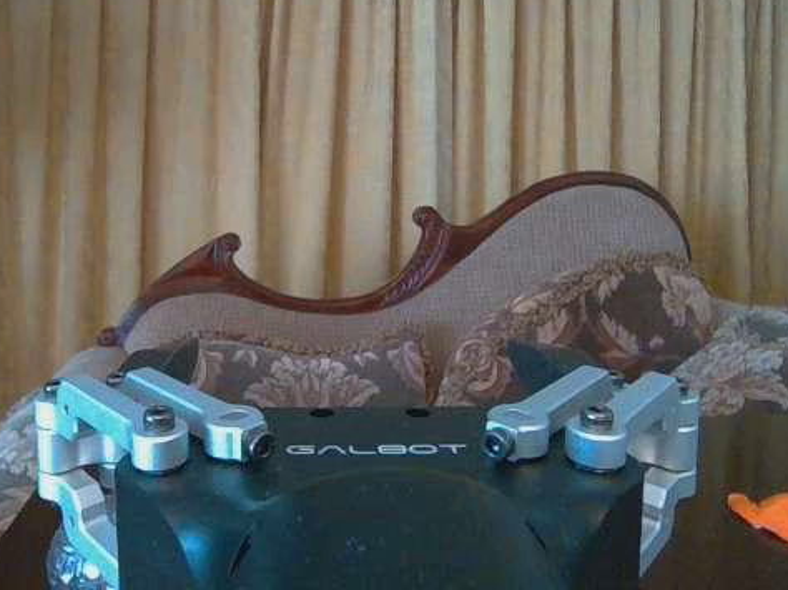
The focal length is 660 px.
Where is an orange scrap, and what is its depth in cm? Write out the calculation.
Pixel: (782, 514)
Edge pixels: (775, 539), (785, 491)
Apparent size = sqrt((785 - 775)^2 + (539 - 491)^2) = 49 px
Real size ≈ 3.6 cm
Distance from the camera = focal length * real size / apparent size = 660 * 3.6 / 49 = 48.5 cm
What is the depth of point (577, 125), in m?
2.47
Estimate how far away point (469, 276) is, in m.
1.83
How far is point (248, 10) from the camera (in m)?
2.28
